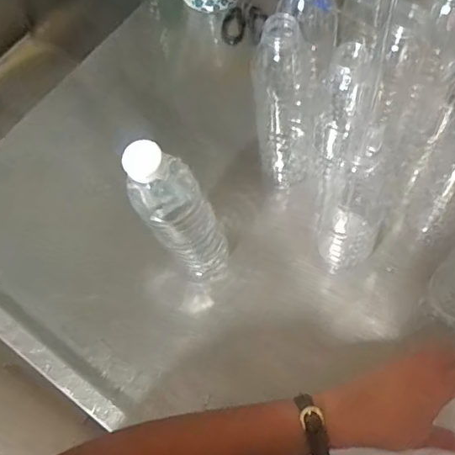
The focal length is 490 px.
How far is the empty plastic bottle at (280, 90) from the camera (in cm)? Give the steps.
Endpoints: (280, 12), (280, 189)
True span ≈ 18.2 cm
Apparent span = 189 − 12 = 177 px
Depth = focal length × true span / apparent span = 490 × 18.2 / 177 = 50.4 cm
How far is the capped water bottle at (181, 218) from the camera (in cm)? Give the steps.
Endpoints: (133, 142), (214, 277)
True span ≈ 15.3 cm
Apparent span = √((214 − 133)² + (277 − 142)²) = 157 px
Depth = focal length × true span / apparent span = 490 × 15.3 / 157 = 47.8 cm
